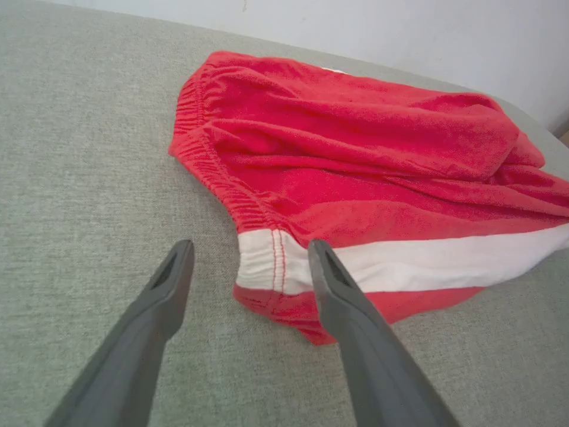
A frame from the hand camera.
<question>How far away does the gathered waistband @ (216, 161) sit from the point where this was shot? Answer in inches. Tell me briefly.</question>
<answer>The gathered waistband @ (216, 161) is at a depth of 6.1 inches.</answer>
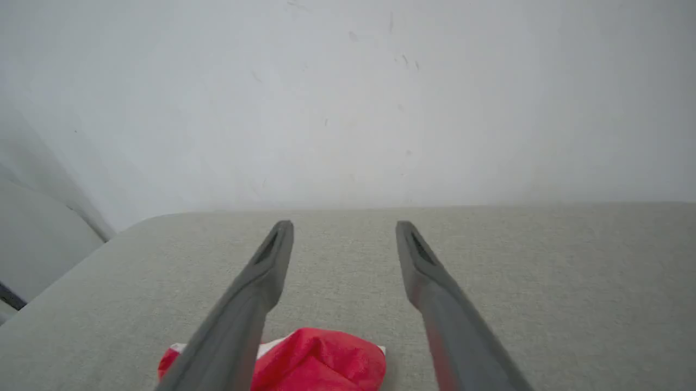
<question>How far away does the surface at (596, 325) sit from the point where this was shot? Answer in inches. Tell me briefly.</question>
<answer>The surface at (596, 325) is at a depth of 7.9 inches.</answer>
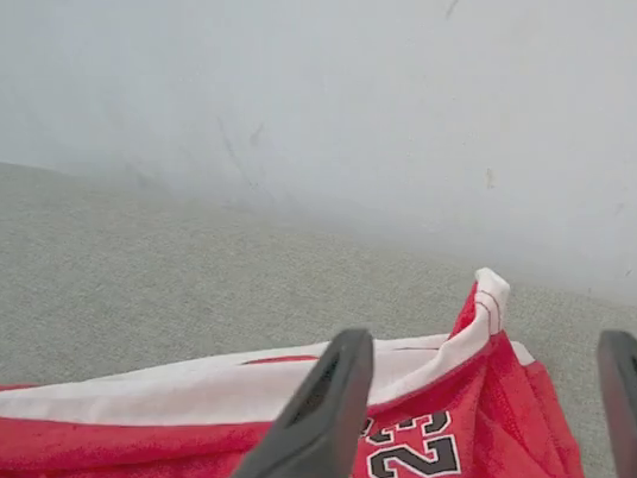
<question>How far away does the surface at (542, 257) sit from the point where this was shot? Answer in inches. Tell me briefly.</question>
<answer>The surface at (542, 257) is at a depth of 18.2 inches.</answer>
